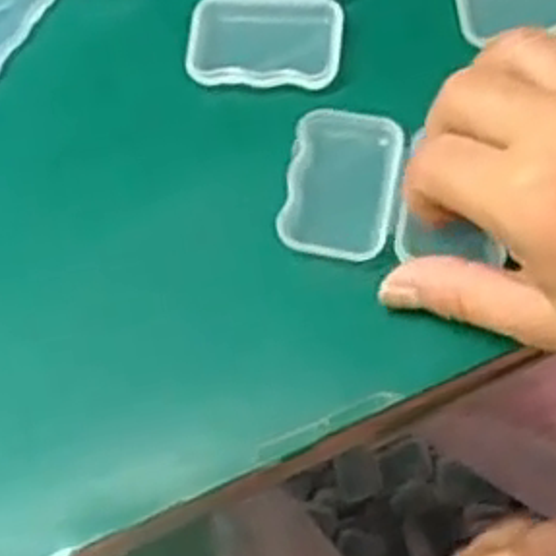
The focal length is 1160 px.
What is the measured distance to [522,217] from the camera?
32.9 cm

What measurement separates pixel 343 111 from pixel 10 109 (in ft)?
0.41

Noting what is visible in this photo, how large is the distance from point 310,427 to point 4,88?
0.18m

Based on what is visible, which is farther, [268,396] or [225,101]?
[225,101]

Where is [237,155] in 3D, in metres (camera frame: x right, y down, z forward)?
(-0.015, -0.044, 0.419)

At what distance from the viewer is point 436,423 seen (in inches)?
34.40

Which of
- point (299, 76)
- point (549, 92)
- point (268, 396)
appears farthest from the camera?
point (299, 76)

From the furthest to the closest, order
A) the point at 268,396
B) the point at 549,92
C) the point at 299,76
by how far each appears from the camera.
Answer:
1. the point at 299,76
2. the point at 268,396
3. the point at 549,92

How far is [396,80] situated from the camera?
418 mm

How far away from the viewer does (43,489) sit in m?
0.37

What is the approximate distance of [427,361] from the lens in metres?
0.38

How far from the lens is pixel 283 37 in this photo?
0.42 m

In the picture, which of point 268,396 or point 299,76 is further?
point 299,76

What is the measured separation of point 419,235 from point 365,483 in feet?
1.65

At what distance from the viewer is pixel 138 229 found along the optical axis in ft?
1.36

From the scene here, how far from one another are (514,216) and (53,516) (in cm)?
17.2

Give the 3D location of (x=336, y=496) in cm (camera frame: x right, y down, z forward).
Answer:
(4.4, 16.4, 86.4)

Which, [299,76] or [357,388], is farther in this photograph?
[299,76]

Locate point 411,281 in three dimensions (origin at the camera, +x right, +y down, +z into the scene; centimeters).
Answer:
(4.3, 0.1, 36.9)

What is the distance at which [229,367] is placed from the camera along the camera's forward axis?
0.39 m

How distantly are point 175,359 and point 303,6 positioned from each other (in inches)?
5.56

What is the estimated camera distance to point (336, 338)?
38.3 cm

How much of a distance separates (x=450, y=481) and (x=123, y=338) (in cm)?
48.9
